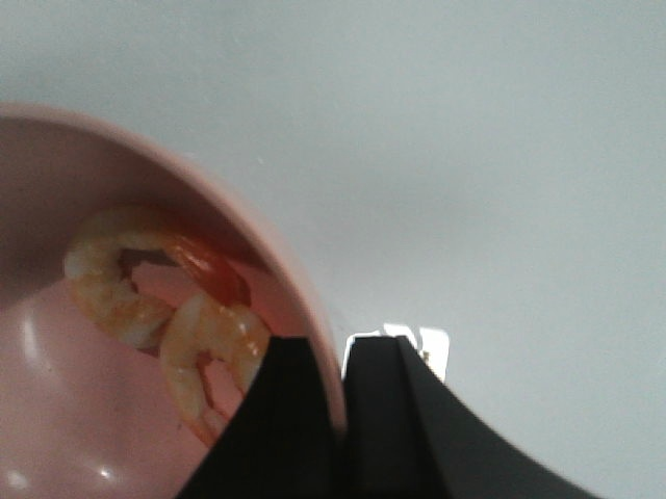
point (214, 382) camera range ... 15.5cm
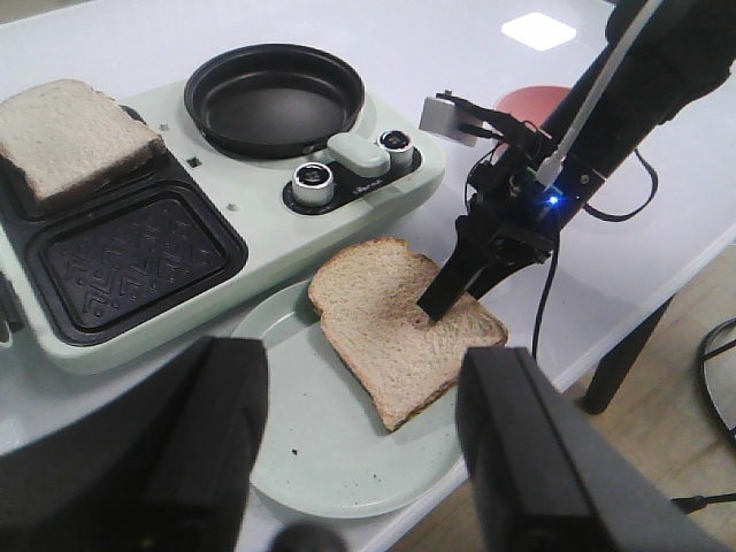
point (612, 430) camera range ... 123.6cm
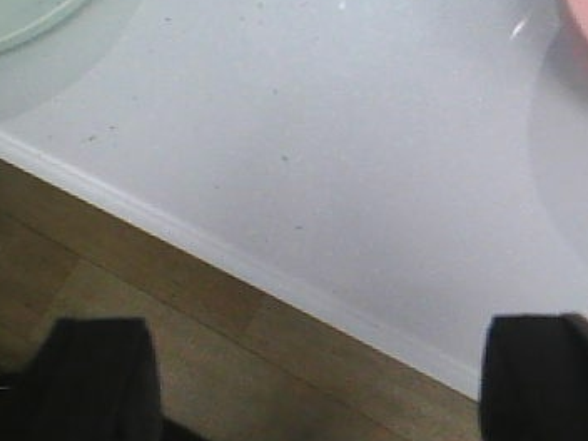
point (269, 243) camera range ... 32.4cm
